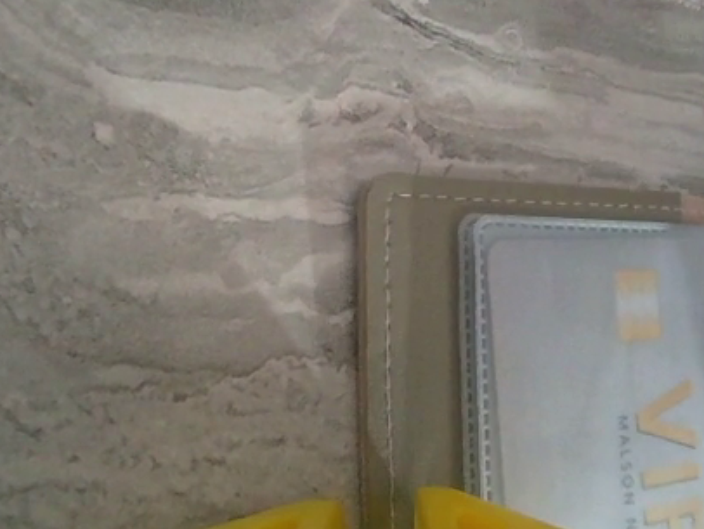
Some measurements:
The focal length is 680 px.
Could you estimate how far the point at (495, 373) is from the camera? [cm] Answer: 10.0 cm.
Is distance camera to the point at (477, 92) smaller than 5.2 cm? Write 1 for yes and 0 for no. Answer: 0
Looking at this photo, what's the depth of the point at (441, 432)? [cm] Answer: 9.9 cm.
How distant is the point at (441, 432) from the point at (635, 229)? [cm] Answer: 4.9 cm.
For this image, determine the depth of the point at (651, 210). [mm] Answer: 119 mm.
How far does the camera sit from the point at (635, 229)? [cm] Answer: 11.5 cm.
